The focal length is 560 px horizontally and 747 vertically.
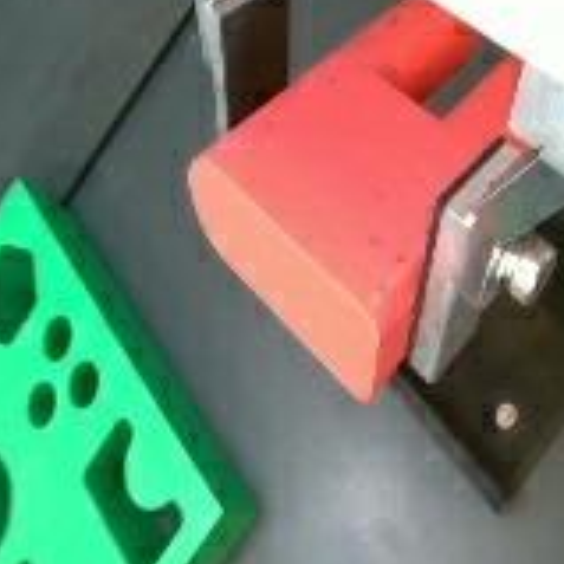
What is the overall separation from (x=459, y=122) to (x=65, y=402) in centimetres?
26.4

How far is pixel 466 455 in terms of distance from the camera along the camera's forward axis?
233 millimetres

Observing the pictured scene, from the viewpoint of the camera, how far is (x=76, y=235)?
1.316 feet

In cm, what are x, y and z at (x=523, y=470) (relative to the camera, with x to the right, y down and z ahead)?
(12.3, 7.2, 27.3)

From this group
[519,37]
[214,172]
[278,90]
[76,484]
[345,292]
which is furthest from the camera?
[76,484]

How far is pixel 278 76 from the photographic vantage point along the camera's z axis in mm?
169

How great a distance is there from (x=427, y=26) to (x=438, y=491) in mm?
187

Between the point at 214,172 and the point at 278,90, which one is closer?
the point at 214,172

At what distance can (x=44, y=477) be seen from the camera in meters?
0.325

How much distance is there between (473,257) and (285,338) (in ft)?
0.782

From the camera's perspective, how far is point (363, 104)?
158 mm

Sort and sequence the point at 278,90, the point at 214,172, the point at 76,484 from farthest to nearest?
the point at 76,484
the point at 278,90
the point at 214,172

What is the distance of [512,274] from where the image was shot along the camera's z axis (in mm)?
107

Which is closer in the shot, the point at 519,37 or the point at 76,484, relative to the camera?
the point at 519,37

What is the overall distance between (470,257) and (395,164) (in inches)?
1.62

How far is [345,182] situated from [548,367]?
0.625ft

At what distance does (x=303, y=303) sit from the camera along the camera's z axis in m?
0.137

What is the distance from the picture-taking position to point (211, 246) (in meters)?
0.376

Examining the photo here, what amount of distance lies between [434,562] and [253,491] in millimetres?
110

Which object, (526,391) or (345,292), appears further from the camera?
(526,391)

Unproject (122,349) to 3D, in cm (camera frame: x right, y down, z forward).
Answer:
(-9.2, 3.0, 32.4)

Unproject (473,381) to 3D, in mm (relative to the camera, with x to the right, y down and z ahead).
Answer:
(103, 40, 291)

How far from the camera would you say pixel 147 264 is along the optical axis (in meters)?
0.392
